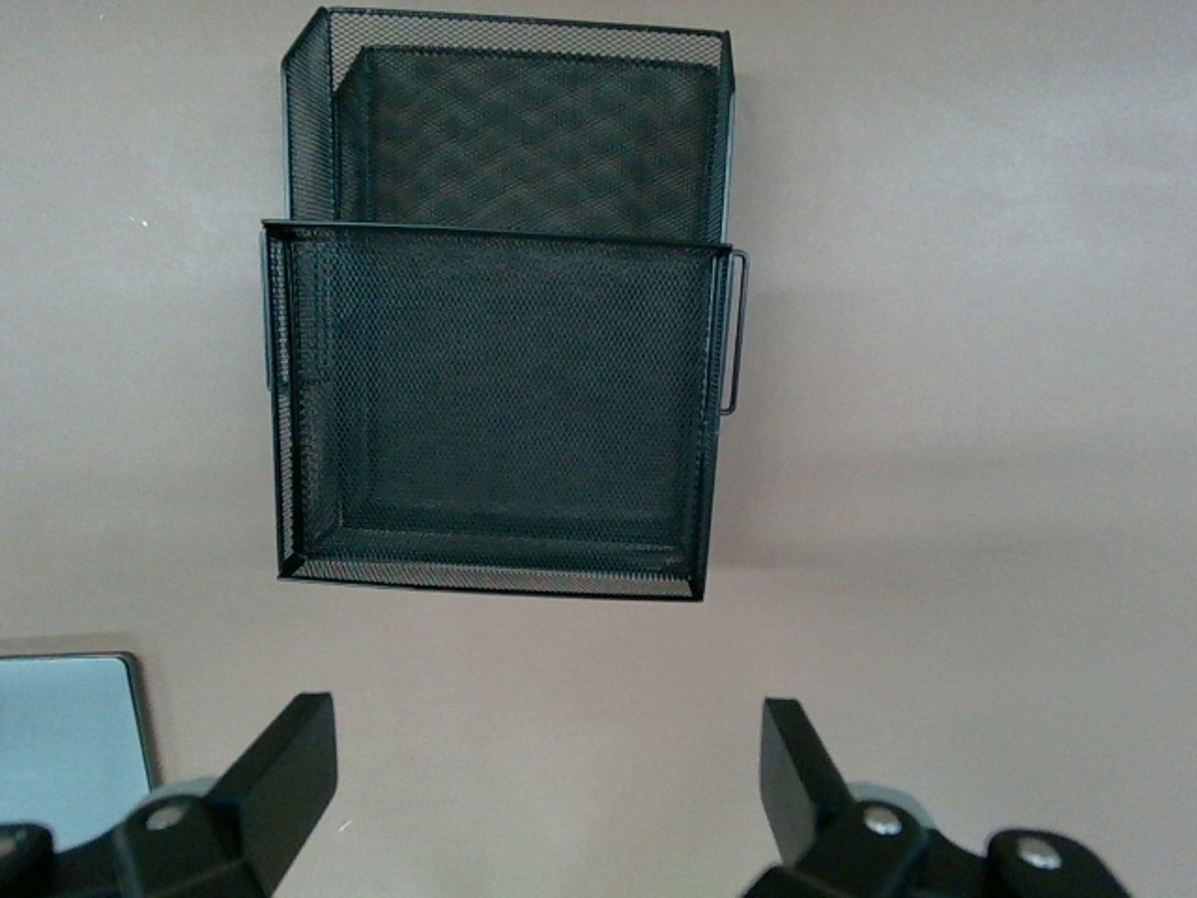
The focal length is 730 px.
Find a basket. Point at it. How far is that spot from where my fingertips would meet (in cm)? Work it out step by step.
Where the fingertips would meet: at (555, 715), depth ~ 16.4 cm
Basket: at (418, 431), depth ~ 53.1 cm
Ahead = object depth - fingertip depth = 53.1 - 16.4 = 36.7 cm
Right of the fingertips ~ -12.5 cm
Down from the fingertips ~ -7.5 cm
Total distance = sqrt(ahead**2 + right**2 + down**2) = sqrt(36.7**2 + (-12.5)**2 + (-7.5)**2) = 39.5 cm
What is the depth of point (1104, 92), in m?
0.50
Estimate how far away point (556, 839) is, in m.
0.61
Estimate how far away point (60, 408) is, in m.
0.55
